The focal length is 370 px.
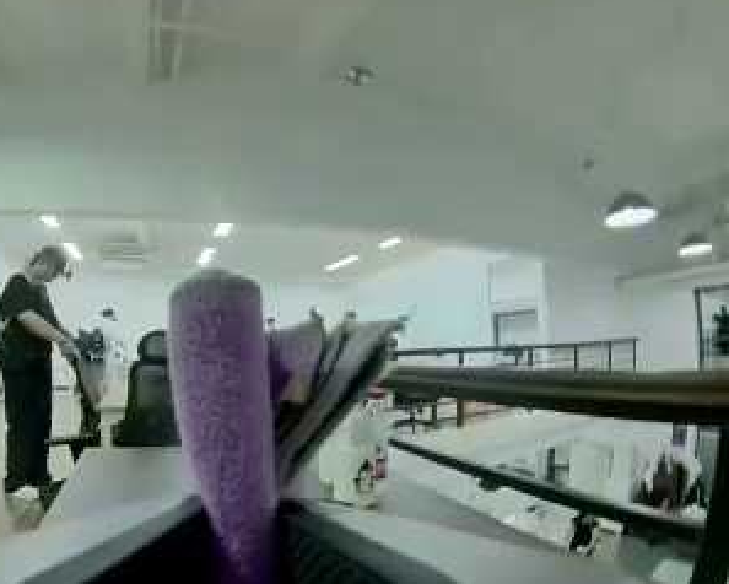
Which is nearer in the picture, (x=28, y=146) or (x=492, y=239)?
(x=28, y=146)

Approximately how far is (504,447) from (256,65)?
15.244 feet

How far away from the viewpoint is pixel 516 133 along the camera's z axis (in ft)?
14.429

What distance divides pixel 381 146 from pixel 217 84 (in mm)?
1685

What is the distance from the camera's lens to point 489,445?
3.966 metres

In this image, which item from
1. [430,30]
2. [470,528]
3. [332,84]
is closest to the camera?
[470,528]

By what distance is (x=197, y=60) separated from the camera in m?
2.686

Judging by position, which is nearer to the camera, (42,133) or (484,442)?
(42,133)

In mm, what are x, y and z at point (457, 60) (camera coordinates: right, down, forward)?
(947, -2083, 3231)

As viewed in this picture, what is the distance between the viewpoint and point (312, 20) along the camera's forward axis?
8.457 feet

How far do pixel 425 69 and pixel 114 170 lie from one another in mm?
2942

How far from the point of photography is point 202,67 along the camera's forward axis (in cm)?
280.1

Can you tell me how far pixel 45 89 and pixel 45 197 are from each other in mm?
1006

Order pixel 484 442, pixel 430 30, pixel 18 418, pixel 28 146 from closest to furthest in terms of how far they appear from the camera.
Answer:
pixel 18 418, pixel 28 146, pixel 430 30, pixel 484 442

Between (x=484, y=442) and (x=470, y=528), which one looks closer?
(x=470, y=528)

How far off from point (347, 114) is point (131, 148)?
2048 millimetres

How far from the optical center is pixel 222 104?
2924mm

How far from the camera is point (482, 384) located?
840 mm

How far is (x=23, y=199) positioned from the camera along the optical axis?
2086 millimetres

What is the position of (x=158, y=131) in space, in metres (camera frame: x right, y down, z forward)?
(-1.651, -1.411, 2.662)

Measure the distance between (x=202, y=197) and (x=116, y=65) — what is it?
1426 millimetres

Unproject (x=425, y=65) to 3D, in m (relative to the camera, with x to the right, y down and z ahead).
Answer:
(0.659, -2.070, 3.278)

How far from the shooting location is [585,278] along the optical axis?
5843 mm
